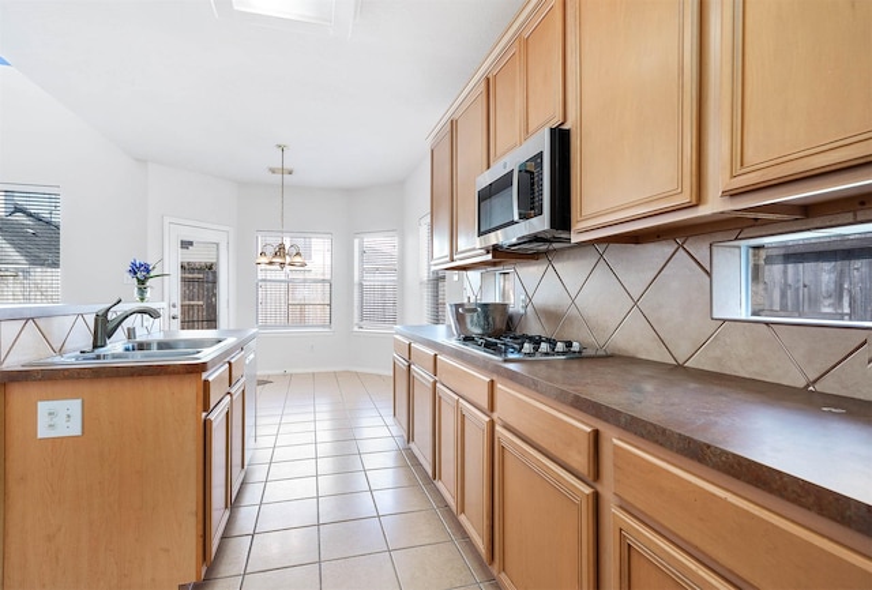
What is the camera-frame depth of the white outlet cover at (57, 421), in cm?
152.7
